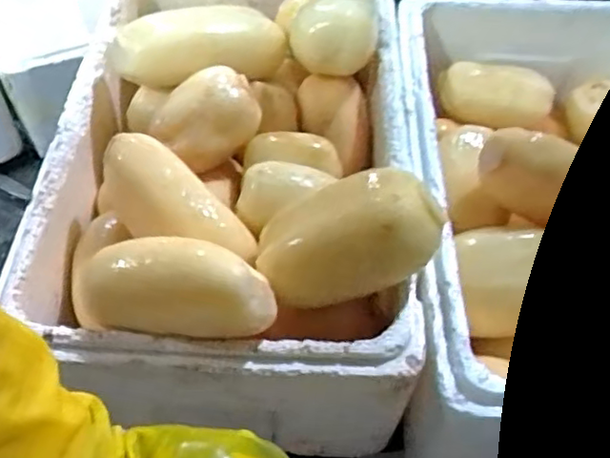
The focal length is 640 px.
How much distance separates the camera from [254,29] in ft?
1.894

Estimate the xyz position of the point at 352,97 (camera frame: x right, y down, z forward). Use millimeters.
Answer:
(43, -120, 584)

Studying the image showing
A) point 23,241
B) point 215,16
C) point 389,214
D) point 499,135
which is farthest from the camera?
point 215,16

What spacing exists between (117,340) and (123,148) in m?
0.153

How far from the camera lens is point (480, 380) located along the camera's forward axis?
1.318 ft

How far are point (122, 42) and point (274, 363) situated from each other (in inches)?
12.43

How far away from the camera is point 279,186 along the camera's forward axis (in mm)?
485

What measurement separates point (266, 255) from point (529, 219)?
254mm

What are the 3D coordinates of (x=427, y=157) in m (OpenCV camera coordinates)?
(0.101, -0.058, 0.522)

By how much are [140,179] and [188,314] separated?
128 millimetres

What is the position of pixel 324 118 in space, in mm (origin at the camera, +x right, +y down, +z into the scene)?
(18, -102, 590)

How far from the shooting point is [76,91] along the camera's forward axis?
56.1 centimetres

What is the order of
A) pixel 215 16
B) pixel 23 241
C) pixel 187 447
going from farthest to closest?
pixel 215 16 > pixel 23 241 > pixel 187 447

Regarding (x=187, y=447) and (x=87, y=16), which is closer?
(x=187, y=447)

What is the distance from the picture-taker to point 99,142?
61.1 cm

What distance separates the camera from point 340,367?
415 mm

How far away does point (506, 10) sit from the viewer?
653mm

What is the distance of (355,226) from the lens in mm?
401

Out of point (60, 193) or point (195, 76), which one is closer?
point (60, 193)

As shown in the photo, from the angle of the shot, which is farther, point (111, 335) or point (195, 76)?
point (195, 76)

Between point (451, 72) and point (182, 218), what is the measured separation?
0.346m

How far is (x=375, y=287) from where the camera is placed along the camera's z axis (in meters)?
0.415

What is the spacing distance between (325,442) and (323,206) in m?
0.198
